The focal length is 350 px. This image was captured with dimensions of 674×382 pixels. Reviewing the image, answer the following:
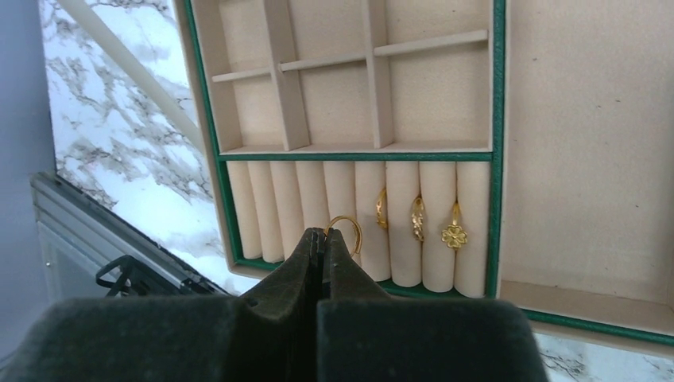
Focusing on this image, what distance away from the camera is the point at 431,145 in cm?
14.7

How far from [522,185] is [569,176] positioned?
1.7 centimetres

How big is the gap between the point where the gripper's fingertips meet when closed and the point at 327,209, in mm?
31

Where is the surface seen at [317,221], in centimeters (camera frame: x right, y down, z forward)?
(-1.1, 1.5, 18.3)

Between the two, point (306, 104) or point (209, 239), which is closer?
point (306, 104)

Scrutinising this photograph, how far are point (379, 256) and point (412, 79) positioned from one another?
84mm

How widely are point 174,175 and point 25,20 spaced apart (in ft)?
0.862

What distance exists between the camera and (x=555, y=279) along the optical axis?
0.149 meters

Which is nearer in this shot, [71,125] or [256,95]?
[256,95]

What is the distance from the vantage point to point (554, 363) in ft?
0.657

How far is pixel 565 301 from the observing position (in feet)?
0.463

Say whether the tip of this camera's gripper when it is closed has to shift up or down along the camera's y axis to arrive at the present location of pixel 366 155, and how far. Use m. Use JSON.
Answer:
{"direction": "up", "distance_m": 0.036}

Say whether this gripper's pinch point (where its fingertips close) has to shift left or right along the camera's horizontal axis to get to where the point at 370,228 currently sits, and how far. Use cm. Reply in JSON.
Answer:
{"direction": "right", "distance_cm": 2.1}

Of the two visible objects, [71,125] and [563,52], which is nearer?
[563,52]

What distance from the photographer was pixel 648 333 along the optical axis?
0.123 m

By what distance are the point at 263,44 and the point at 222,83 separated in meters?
0.033

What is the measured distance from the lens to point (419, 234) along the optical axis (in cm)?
15.2

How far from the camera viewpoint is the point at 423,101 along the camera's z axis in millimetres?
153

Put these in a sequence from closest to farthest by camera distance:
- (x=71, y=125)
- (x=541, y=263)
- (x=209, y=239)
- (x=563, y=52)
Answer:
1. (x=563, y=52)
2. (x=541, y=263)
3. (x=209, y=239)
4. (x=71, y=125)

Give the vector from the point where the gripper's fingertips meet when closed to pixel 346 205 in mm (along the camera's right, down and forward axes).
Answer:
(9, -13, 22)

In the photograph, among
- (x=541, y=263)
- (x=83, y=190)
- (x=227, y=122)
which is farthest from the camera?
(x=83, y=190)

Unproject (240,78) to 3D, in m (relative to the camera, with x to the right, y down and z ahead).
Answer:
(-0.053, -0.061, 0.183)

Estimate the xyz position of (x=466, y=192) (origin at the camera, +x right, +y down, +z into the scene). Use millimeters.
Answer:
(52, 0, 141)

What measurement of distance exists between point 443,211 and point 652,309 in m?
0.084

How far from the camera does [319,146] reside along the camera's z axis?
0.580 feet

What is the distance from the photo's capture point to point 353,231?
0.567 feet

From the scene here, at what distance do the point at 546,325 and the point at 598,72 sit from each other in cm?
9.8
